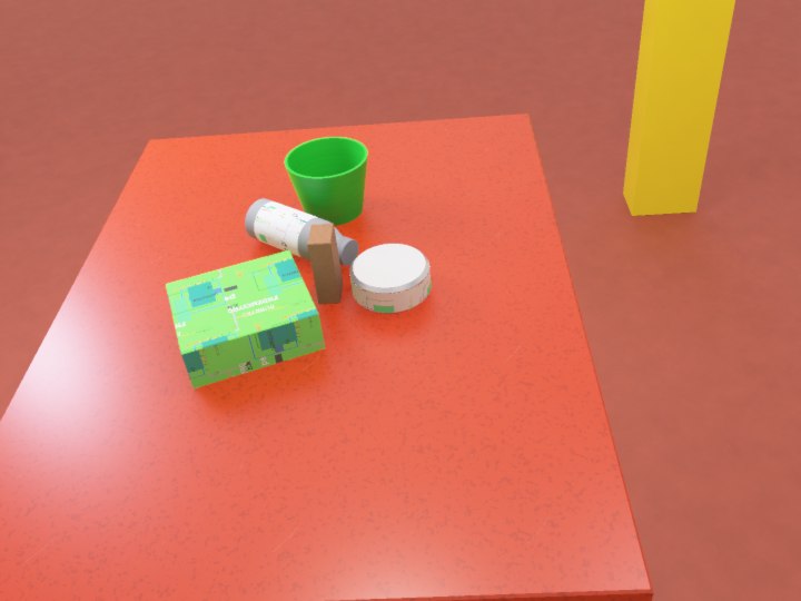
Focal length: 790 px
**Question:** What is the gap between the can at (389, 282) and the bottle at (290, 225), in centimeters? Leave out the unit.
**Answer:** 2

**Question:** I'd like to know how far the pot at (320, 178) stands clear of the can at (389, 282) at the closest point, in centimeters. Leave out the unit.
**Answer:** 10

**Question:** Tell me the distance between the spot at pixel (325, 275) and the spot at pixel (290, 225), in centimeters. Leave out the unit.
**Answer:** 10

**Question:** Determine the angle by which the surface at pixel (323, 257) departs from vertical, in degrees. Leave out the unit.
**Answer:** 0

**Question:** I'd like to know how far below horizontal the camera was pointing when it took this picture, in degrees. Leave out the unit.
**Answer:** 39

